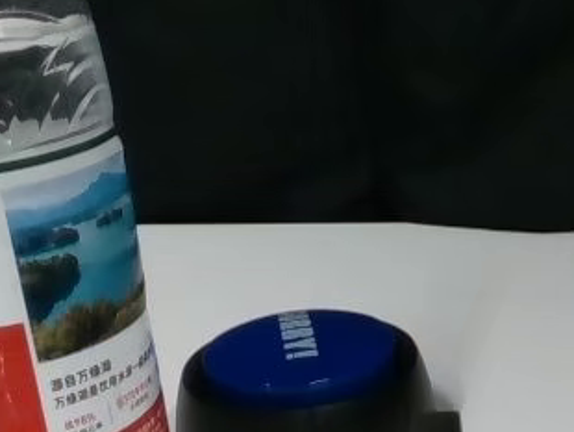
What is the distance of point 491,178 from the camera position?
0.576 metres

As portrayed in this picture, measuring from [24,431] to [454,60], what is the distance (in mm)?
351

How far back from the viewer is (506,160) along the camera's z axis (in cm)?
56.9

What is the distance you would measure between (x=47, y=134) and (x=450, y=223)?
0.368m

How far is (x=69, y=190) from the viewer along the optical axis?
0.262 meters

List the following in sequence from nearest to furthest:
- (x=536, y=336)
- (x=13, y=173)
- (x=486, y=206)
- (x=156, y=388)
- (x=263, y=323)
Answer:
(x=13, y=173) → (x=156, y=388) → (x=263, y=323) → (x=536, y=336) → (x=486, y=206)

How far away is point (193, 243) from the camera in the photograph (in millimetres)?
617

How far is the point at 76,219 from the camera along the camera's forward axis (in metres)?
0.264

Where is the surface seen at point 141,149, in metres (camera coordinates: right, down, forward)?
(-0.080, -0.037, 0.643)

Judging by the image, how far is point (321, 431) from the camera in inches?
13.37

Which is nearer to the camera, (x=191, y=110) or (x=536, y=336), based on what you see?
(x=536, y=336)

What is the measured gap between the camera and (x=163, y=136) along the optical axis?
637mm

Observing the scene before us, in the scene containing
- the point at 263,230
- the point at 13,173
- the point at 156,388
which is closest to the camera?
the point at 13,173

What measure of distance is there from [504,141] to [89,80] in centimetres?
33.7

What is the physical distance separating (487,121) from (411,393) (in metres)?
0.240

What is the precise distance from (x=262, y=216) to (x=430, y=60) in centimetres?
14.1

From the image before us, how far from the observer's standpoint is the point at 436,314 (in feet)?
1.584

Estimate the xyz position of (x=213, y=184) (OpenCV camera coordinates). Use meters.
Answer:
(-0.041, -0.018, 0.644)

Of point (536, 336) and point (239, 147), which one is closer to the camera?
point (536, 336)

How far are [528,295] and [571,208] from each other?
0.301ft

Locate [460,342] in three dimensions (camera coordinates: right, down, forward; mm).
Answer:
(70, 51, 450)

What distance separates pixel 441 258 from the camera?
21.66 inches

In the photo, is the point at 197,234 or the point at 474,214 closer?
the point at 474,214
